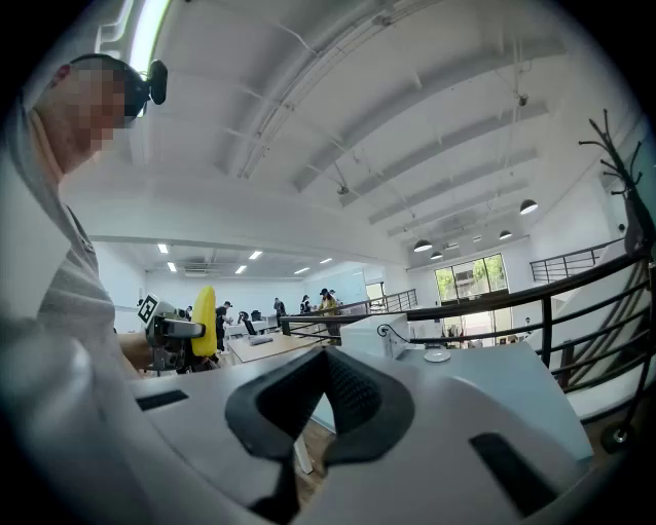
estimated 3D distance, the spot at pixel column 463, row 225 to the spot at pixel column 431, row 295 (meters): 3.479
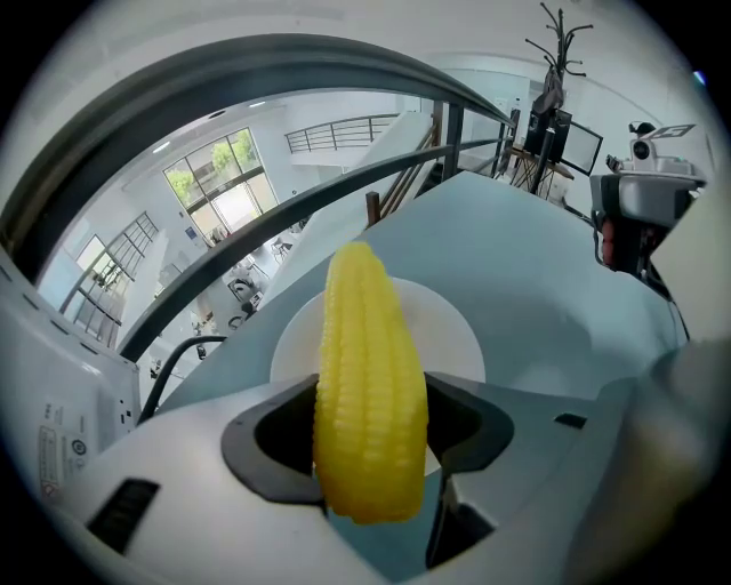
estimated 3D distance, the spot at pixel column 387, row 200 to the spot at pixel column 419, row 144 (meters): 1.228
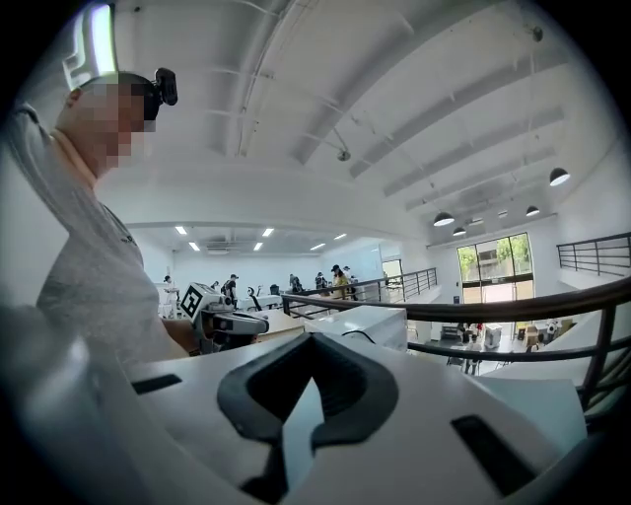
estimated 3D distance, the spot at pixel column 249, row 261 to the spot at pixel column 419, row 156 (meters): 6.549
